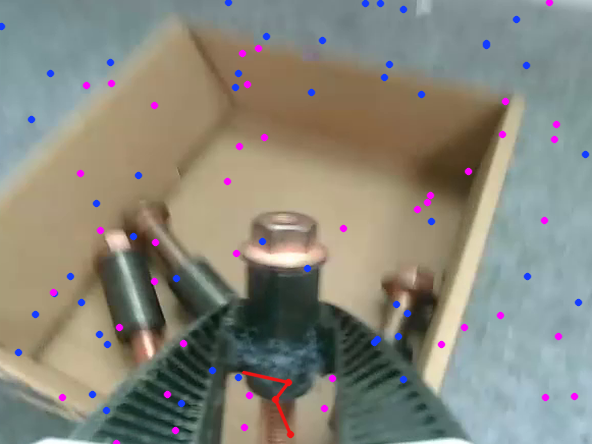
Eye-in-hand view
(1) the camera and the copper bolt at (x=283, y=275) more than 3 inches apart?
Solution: Yes.
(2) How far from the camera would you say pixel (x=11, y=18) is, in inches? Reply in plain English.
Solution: I'd say 12.7 inches.
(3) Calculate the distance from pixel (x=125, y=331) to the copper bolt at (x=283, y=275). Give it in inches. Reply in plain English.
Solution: Best guess: 3.6 inches.
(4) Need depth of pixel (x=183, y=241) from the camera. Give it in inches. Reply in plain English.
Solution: Roughly 7.9 inches.
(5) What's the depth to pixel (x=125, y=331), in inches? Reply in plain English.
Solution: 6.5 inches from the camera.
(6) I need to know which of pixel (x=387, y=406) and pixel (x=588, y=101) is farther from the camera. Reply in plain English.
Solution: The more distant is pixel (x=588, y=101).
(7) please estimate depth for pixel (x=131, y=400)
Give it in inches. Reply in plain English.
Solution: It's about 3.3 inches away.
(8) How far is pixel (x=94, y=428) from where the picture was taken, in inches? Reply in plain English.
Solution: Depth: 3.1 inches.
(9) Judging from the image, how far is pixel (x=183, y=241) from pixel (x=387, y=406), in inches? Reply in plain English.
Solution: I'd say 5.3 inches.
